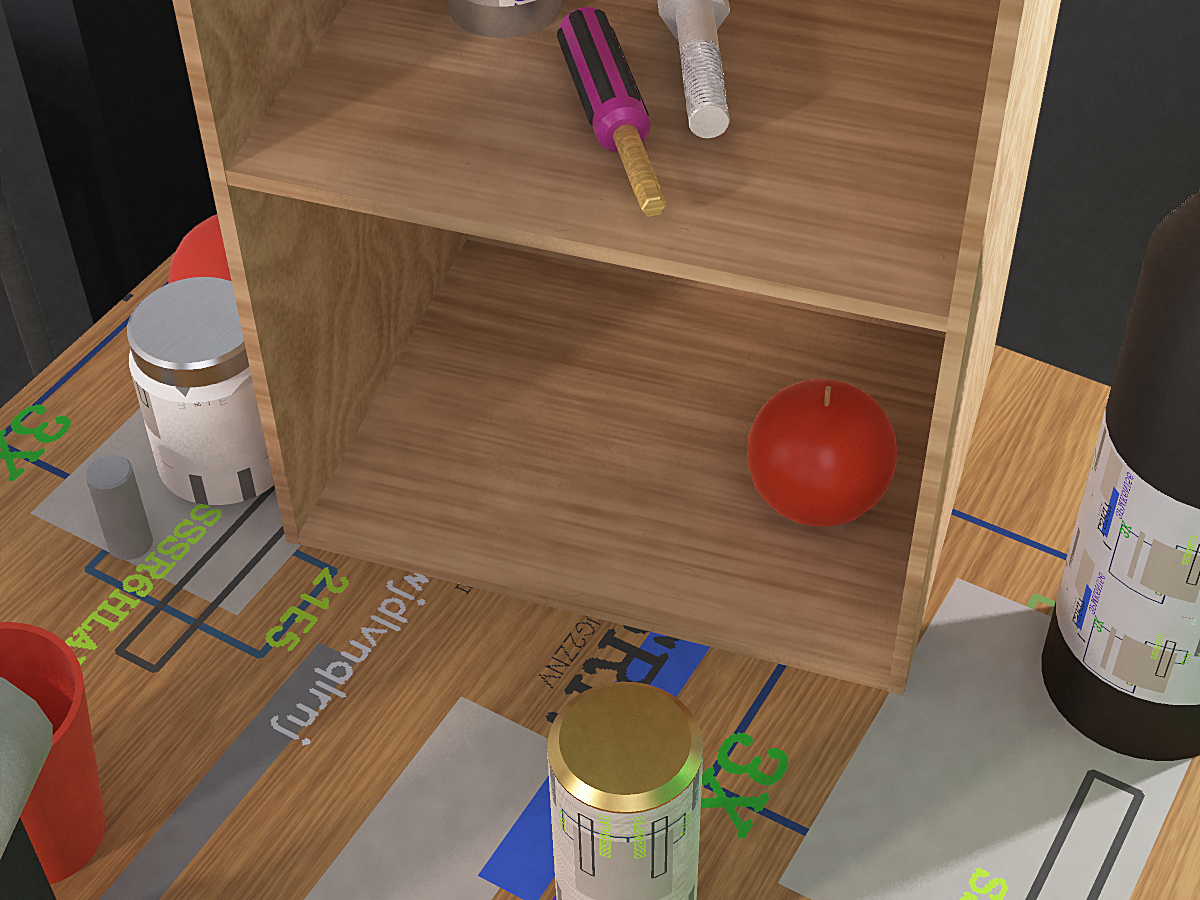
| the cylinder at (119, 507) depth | 84 centimetres |
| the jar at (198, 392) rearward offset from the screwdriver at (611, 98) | 13 centimetres |
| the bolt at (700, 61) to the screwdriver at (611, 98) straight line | 4 centimetres |
